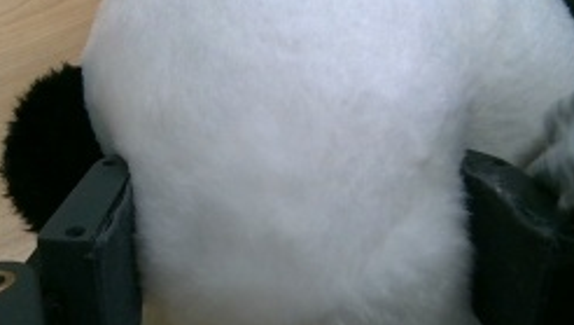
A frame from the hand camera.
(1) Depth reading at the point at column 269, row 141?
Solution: 8.2 centimetres
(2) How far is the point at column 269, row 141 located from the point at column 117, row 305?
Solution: 3.6 centimetres
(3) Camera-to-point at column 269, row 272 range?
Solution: 8.4 centimetres
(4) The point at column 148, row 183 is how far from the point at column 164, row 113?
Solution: 1.3 centimetres
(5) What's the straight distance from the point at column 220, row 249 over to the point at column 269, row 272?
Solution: 0.9 centimetres
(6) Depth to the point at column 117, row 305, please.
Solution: 7.8 centimetres
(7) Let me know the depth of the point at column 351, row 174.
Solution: 8.3 centimetres
